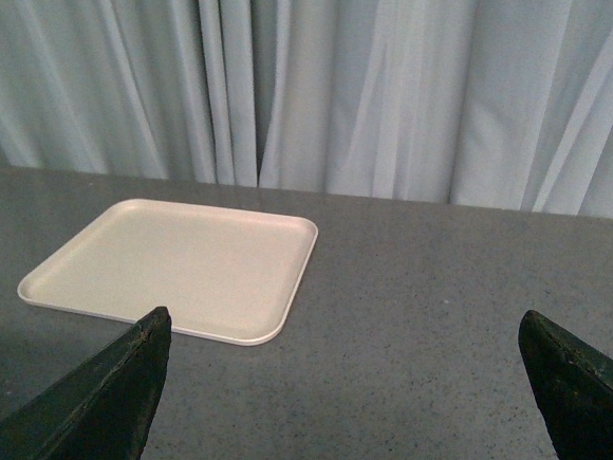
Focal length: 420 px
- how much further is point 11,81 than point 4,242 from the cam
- around 14.4 cm
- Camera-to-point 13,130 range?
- around 75.3 cm
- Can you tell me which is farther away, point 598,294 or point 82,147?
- point 82,147
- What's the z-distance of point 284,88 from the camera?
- around 58.8 cm
